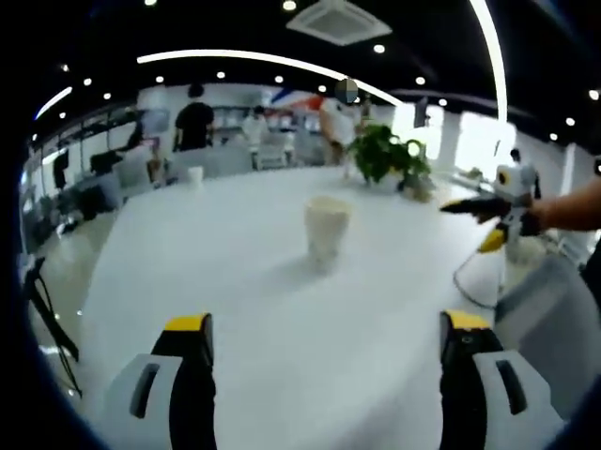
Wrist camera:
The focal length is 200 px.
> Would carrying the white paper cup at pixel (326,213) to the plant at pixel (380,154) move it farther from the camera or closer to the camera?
farther
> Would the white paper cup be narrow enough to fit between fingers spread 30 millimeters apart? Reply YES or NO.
NO
